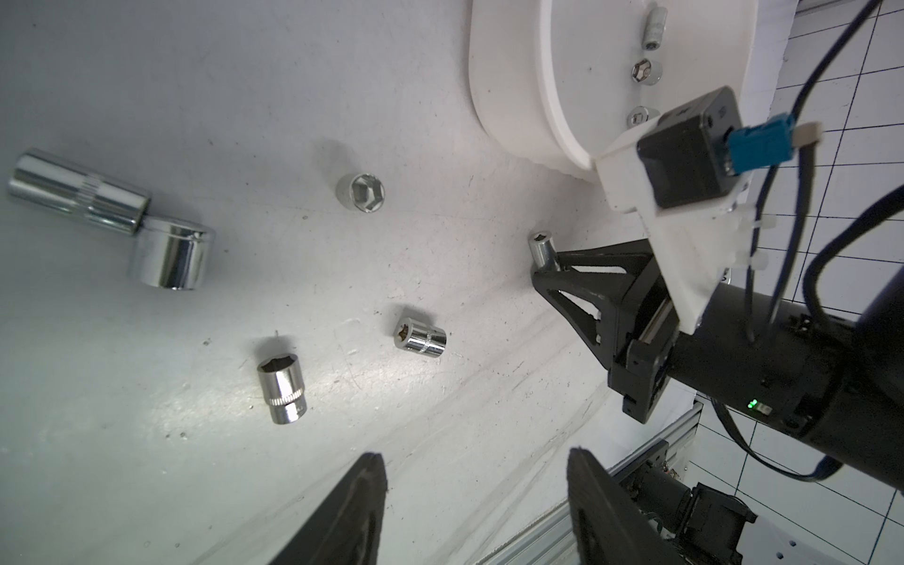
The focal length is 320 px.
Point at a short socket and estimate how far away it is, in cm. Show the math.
Location: (421, 338)
Edges: (395, 328), (445, 348)
Apparent span = √((445 - 395)² + (348 - 328)²) = 54 px
True span ≈ 3.0 cm
Depth = focal length · true span / apparent span = 320 · 3.0 / 54 = 17.8 cm
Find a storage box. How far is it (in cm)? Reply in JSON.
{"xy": [513, 98], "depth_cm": 14.3}
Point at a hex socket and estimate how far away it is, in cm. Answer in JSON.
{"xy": [361, 192], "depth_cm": 13.5}
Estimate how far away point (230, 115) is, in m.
0.116
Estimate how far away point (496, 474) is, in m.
0.277
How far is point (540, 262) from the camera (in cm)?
22.7
